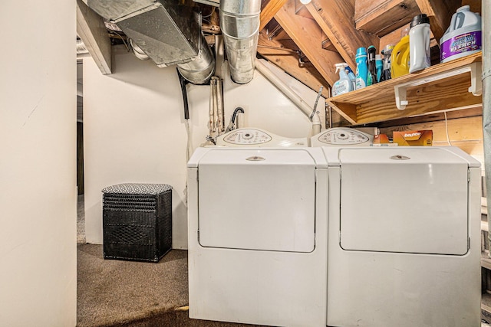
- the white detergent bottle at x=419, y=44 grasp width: 0.08 m
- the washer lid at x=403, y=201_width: 0.52 m
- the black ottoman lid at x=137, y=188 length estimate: 0.46 m
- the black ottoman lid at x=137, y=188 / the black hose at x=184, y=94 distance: 0.75 m
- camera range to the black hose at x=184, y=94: 1.96 m
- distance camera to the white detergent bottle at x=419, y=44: 1.12 m
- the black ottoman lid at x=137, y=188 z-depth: 1.79 m
